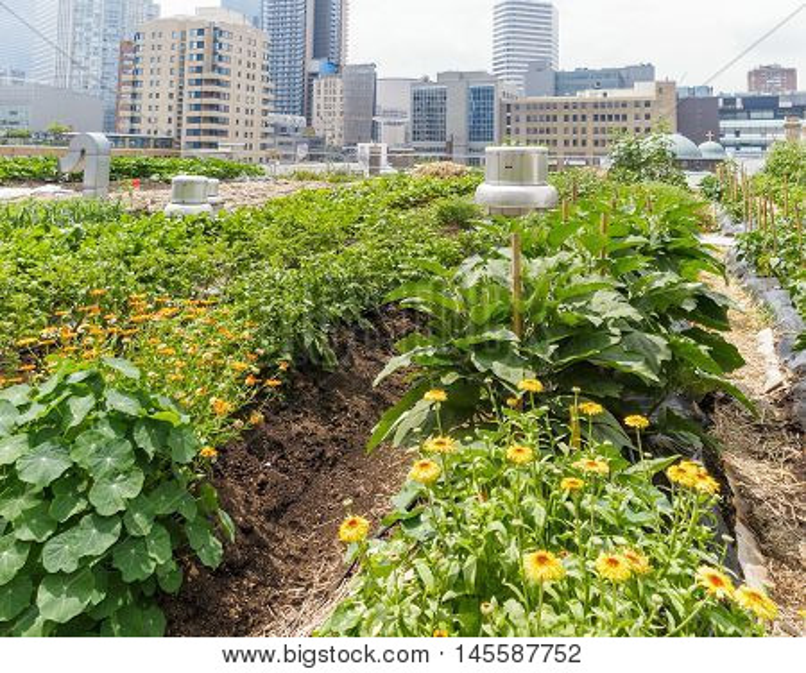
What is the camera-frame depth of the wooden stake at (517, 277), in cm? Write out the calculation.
Edge pixels: (517, 233), (517, 336)
Physical span across the view ~ 36.3 cm
Apparent span = 336 - 233 = 103 px
Focal length ~ 700 px
Depth = focal length * physical span / apparent span = 700 * 36.3 / 103 = 246.7 cm
